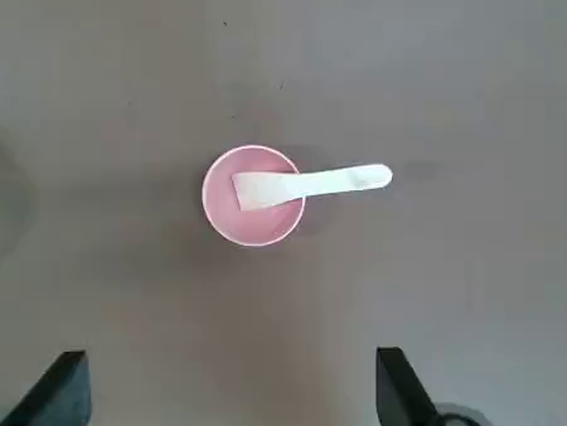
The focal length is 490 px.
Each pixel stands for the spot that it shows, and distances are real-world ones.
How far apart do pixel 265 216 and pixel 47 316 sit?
341 millimetres

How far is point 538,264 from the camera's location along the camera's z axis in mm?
635

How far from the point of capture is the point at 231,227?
1.921ft

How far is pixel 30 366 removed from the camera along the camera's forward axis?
69.0cm

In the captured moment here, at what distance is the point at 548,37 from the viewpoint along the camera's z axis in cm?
56.8

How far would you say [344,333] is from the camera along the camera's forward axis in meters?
0.67

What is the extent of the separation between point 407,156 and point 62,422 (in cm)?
54.1

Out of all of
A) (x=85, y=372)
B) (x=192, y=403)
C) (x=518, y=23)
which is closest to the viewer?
(x=85, y=372)

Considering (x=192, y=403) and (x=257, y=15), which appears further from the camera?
(x=192, y=403)

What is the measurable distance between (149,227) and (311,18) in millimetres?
334

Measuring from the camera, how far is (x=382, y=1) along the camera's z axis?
563mm

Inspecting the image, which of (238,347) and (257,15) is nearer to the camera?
(257,15)

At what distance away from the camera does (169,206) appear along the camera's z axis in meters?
0.63

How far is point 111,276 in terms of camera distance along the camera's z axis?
2.144ft

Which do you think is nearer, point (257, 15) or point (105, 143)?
point (257, 15)

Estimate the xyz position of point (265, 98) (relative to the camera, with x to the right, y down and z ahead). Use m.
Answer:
(-0.023, -0.141, 0.594)

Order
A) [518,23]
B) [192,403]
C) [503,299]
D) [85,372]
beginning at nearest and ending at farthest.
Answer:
[85,372]
[518,23]
[503,299]
[192,403]

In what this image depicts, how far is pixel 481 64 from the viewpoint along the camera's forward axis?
577 millimetres

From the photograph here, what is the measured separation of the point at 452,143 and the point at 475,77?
82 millimetres

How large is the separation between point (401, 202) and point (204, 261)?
0.868 ft

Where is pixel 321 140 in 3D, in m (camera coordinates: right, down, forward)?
(0.047, -0.090, 0.605)

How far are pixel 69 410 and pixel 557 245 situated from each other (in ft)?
2.10

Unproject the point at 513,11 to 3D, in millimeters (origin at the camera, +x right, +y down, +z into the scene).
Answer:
(268, -234, 562)
